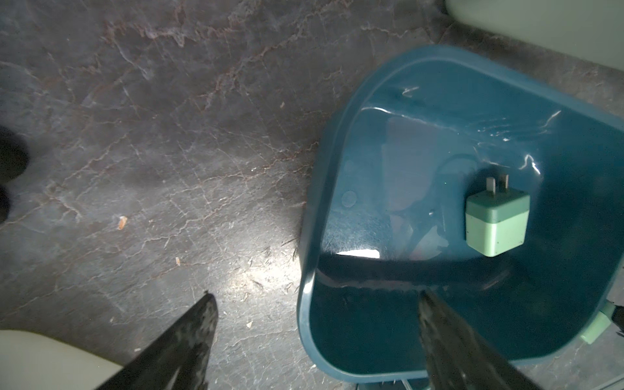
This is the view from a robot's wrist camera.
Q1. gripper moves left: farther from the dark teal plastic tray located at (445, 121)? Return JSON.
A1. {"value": true}

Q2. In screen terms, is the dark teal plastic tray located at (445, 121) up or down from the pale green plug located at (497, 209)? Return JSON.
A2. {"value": "up"}

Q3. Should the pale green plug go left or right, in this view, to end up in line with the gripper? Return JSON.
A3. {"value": "left"}

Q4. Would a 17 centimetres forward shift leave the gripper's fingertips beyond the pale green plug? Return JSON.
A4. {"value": true}

